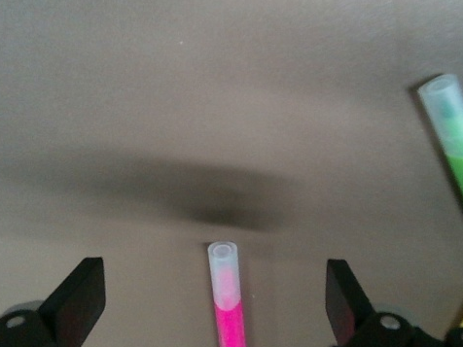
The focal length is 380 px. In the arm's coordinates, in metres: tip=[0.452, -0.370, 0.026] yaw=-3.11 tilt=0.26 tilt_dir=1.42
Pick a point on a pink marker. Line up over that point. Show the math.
Pink marker: at (222, 252)
Spot straight below the gripper: (222, 233)
Gap right in the picture ~ 0.000 m
Gap up in the picture ~ -0.010 m
Picture right, in the arm's axes = (cos(yaw), sin(yaw)) = (cos(-3.11), sin(-3.11)) = (-1.000, -0.032)
Picture up, in the arm's axes = (-sin(yaw), cos(yaw)) = (0.032, -1.000)
Move = gap right * picture right + gap up * picture up = 0.000 * (-1.000, -0.032) + (-0.010) * (0.032, -1.000) = (0.000, 0.010) m
New position = tip + move = (0.452, -0.370) + (0.000, 0.010) = (0.452, -0.360) m
Length of the move = sqrt(0.000**2 + 0.010**2) = 0.010 m
Already lined up (within 0.02 m)? 0.010 < 0.02, so yes
